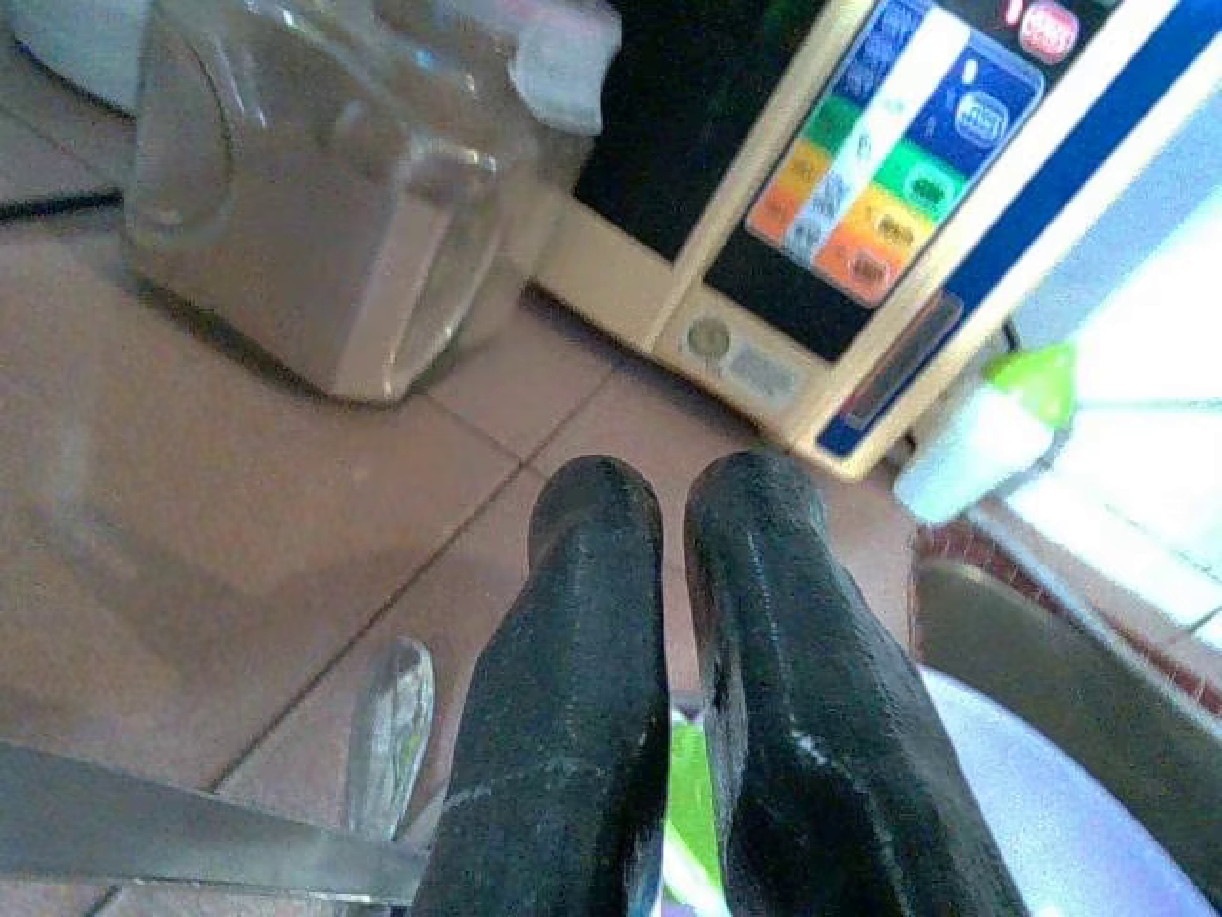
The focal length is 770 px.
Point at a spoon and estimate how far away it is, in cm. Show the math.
Location: (386, 717)
Endpoints: (351, 730), (424, 746)
Size in pixels = √((424 - 351)² + (746 - 730)²) = 75 px
Physical size ≈ 1.8 cm
Distance = focal length × physical size / size in pixels = 770 × 1.8 / 75 = 18.5 cm
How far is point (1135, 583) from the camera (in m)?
0.51
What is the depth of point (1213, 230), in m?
0.41
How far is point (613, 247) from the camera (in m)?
0.34
